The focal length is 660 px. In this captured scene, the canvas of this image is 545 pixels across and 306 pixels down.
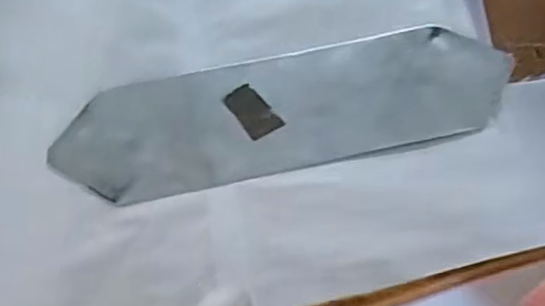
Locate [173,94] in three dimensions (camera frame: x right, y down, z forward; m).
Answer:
(-0.072, -0.043, 0.487)

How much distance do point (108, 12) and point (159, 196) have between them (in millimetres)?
163

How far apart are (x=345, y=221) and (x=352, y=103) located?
9.7 cm

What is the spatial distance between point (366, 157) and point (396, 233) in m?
0.063

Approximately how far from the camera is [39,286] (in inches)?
16.18

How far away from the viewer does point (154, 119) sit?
47.6 centimetres

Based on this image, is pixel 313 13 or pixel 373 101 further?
pixel 313 13

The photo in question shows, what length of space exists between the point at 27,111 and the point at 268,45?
186 mm

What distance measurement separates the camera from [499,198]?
417 mm

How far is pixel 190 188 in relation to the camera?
452mm

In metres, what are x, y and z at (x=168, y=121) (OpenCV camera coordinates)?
(-0.075, -0.022, 0.475)

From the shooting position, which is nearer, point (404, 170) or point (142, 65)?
point (404, 170)

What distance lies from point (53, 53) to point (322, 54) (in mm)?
204

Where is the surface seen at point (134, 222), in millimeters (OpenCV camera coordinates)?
(-92, 46, 437)

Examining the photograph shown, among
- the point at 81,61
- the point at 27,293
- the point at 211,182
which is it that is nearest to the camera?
the point at 27,293

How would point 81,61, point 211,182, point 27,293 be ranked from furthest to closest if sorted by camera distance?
point 81,61
point 211,182
point 27,293

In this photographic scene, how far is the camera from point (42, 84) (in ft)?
1.603

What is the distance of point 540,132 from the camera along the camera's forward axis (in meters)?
0.467

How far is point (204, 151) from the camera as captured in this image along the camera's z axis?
1.520ft

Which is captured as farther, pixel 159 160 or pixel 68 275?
pixel 159 160

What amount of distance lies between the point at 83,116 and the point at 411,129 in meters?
0.234

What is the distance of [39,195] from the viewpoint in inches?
17.62

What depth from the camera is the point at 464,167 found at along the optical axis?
0.439 metres
